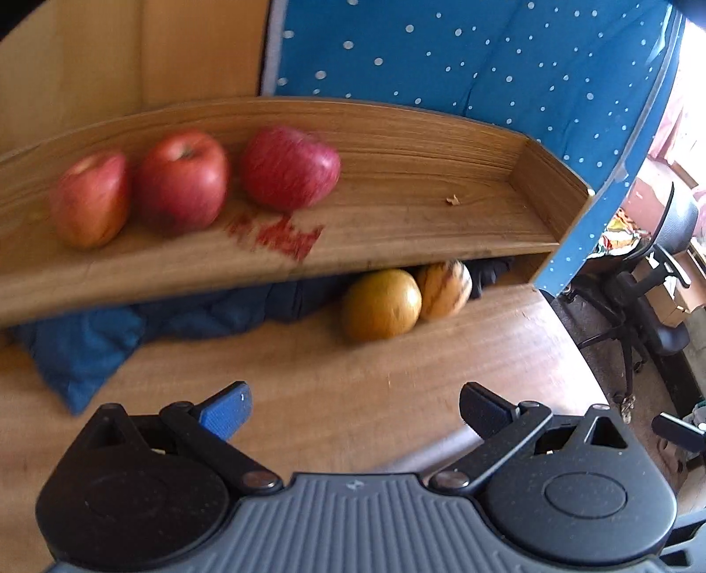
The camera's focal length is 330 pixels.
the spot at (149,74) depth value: 15.7 centimetres.
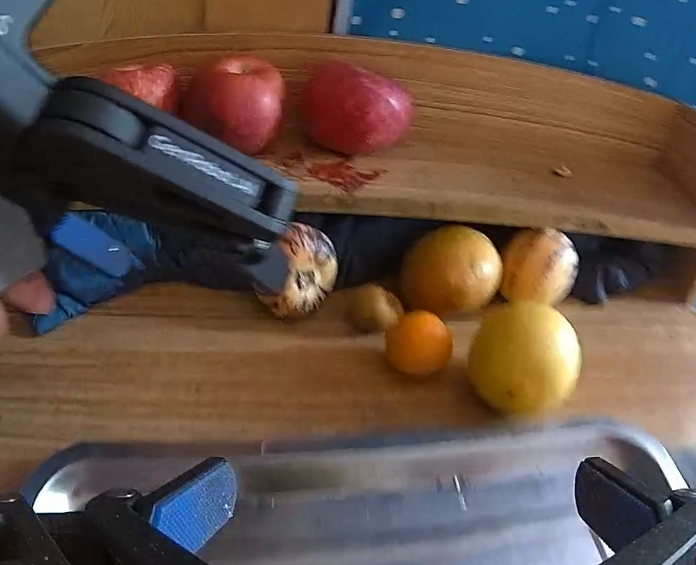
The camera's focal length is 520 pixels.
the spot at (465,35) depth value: 35.2 centimetres.
